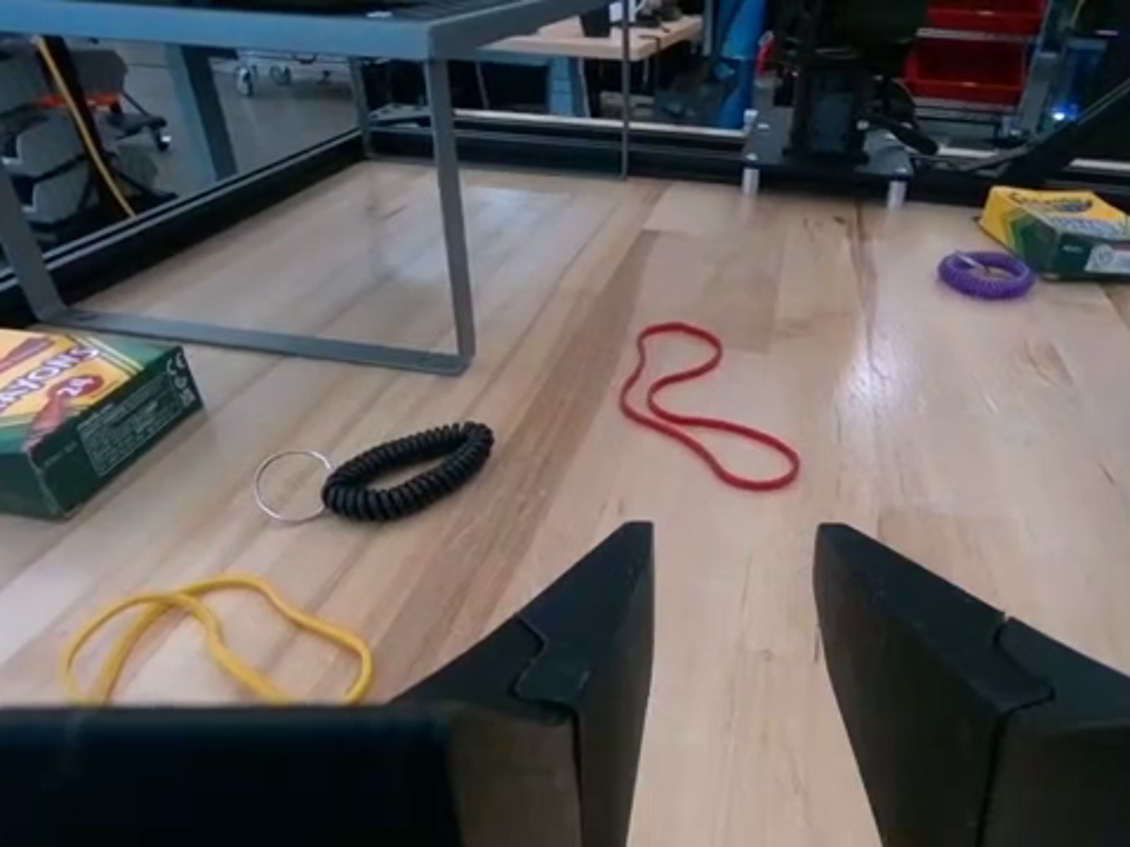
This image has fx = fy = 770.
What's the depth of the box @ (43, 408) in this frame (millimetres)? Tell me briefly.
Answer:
The box @ (43, 408) appears at a camera distance of 247 mm.
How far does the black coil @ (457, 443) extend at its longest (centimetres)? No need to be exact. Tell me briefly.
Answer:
From one end to the other, the black coil @ (457, 443) is roughly 6 cm.
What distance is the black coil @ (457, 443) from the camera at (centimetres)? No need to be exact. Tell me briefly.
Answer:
Measured from the camera, the black coil @ (457, 443) is 28 cm away.
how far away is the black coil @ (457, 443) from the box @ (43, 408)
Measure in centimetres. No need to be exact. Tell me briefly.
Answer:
Straight-line distance, the box @ (43, 408) to the black coil @ (457, 443): 13 cm.
